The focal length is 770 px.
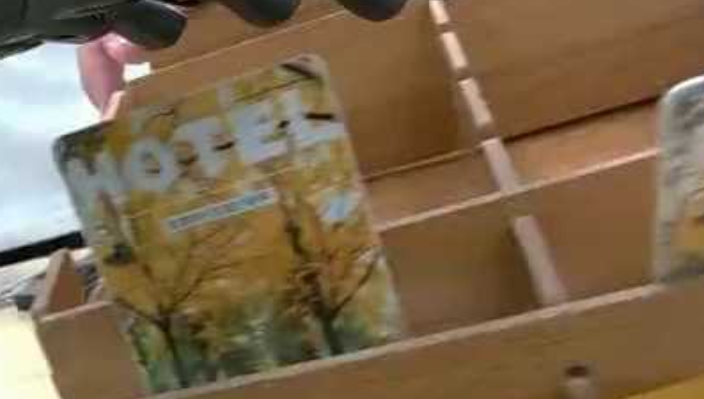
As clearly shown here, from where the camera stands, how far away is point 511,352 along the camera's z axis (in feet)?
0.403

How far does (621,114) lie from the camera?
24.3 centimetres

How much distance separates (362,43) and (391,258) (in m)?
0.110

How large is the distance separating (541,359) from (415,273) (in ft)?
0.106

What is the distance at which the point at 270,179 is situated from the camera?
0.463 feet

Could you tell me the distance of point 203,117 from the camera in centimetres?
13.9

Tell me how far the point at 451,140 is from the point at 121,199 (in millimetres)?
131

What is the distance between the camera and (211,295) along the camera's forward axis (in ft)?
0.486

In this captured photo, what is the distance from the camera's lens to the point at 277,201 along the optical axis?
14.2cm

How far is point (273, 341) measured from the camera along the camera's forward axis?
0.492 ft

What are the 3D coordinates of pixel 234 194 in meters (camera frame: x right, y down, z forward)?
(-0.022, -0.001, 0.142)

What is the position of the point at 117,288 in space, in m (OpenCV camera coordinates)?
(-0.047, 0.018, 0.149)

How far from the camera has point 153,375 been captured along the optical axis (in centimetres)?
15.4

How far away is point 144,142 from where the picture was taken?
0.461ft

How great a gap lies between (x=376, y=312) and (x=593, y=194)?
44 millimetres

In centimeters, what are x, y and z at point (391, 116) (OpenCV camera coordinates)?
(1.2, -2.6, 24.8)

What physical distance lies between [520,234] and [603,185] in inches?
0.67
